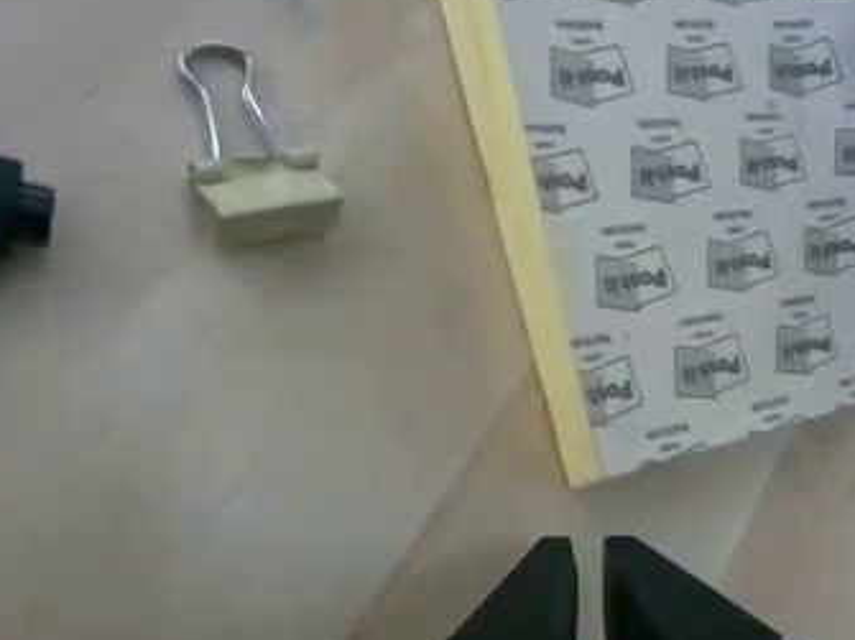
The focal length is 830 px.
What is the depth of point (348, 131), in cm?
10.9
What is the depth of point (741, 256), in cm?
11.0
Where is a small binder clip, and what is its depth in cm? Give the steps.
Position in the image: (271, 200)
Opposite edges: (180, 63), (294, 235)
Apparent size = sqrt((294 - 180)^2 + (235 - 63)^2) = 206 px
Real size: about 2.5 cm
Distance = focal length * real size / apparent size = 830 * 2.5 / 206 = 10.1 cm
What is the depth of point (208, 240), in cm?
9.8
